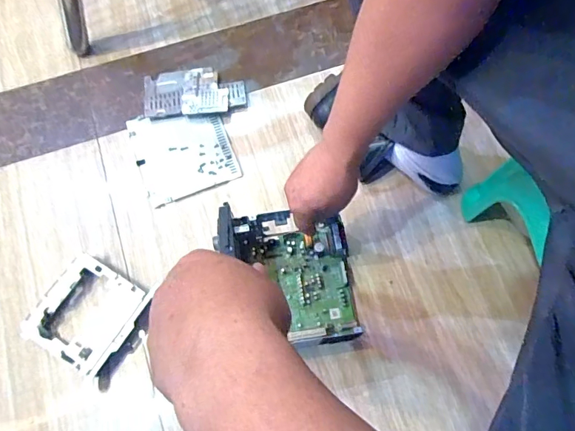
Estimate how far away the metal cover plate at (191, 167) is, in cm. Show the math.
Endpoints: (137, 166), (227, 133)
Real size ~ 16.7 cm
Size in the image = sqrt((227 - 137)**2 + (166 - 133)**2) = 96 px
Focal length ~ 430 px
Depth = focal length * real size / size in the image = 430 * 16.7 / 96 = 74.8 cm
